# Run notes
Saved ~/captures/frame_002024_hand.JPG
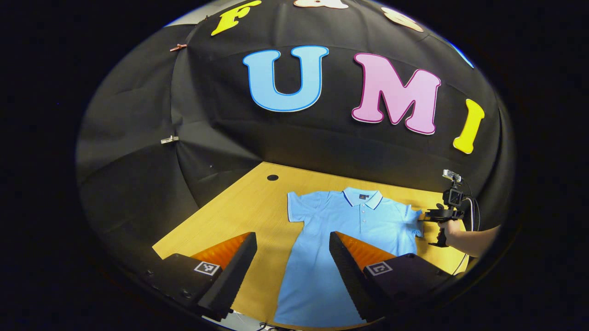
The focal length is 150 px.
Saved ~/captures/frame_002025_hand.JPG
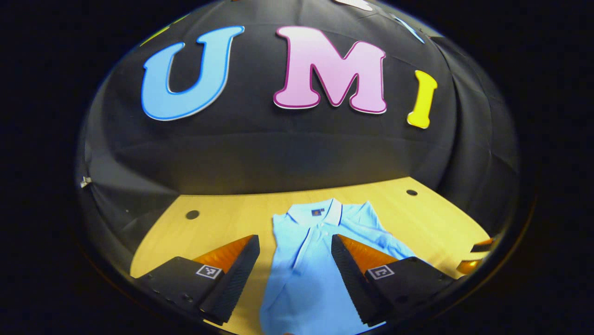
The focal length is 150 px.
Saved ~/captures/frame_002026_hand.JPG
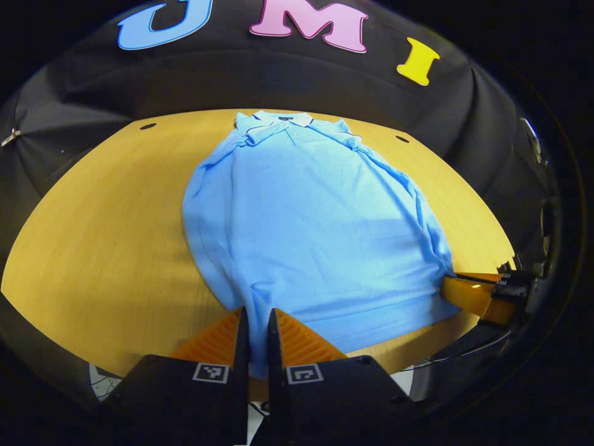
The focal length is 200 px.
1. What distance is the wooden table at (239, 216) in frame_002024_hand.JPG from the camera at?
That's 44.1 cm.
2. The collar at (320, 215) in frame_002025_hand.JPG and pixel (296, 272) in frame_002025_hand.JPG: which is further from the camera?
The collar at (320, 215) in frame_002025_hand.JPG is further.
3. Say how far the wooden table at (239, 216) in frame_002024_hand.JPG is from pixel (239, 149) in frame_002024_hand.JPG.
roughly 42.0 cm
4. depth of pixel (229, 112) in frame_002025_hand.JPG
31.1 cm or so.
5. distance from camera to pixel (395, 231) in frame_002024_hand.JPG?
36.0 cm, roughly.
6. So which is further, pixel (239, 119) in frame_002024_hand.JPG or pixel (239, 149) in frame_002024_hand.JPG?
Pixel (239, 149) in frame_002024_hand.JPG is deeper.
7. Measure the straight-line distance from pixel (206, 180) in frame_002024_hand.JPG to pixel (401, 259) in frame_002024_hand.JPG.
Around 85.6 cm, point to point.
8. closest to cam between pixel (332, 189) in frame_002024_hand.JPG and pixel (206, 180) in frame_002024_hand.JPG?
Pixel (332, 189) in frame_002024_hand.JPG is closest.
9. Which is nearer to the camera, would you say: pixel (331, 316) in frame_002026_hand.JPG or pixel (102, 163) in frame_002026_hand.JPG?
Pixel (331, 316) in frame_002026_hand.JPG is closer to the camera.
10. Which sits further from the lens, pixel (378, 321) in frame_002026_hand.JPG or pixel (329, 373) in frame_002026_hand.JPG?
My answer is pixel (378, 321) in frame_002026_hand.JPG.
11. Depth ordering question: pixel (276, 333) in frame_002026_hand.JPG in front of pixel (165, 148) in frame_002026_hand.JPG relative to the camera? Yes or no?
yes
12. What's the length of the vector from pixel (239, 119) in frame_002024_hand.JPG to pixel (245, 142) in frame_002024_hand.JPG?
Around 14.2 cm.
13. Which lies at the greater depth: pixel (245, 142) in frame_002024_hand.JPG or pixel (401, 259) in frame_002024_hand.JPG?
I think pixel (245, 142) in frame_002024_hand.JPG.
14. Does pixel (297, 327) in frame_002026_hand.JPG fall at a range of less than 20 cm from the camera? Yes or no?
yes
